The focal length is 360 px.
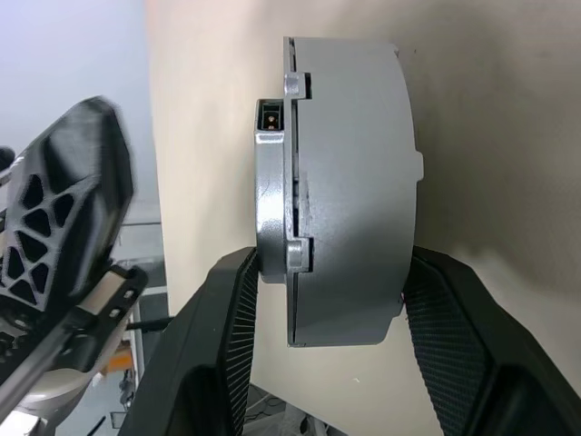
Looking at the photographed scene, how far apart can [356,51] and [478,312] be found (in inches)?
2.67

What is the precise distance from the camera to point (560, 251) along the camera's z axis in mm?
87

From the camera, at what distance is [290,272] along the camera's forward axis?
0.082 m

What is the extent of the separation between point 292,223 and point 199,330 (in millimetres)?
30

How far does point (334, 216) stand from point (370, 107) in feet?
0.088

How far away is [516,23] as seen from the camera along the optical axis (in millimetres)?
91

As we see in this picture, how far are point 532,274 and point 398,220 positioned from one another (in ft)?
0.152

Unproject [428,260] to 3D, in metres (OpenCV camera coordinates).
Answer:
(0.032, 0.009, 0.081)

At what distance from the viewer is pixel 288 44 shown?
0.093m

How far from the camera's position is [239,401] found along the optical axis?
7.1 cm

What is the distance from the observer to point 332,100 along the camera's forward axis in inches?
3.28

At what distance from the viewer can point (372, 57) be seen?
89mm

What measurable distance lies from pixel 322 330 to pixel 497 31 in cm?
9.4

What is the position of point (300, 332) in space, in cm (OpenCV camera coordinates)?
(0.4, 3.1, 9.5)

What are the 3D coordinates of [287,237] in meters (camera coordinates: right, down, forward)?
(0.000, 0.004, 0.081)

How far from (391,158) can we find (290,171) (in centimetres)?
2.3

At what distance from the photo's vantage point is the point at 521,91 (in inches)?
3.60

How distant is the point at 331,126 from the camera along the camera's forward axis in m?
0.081
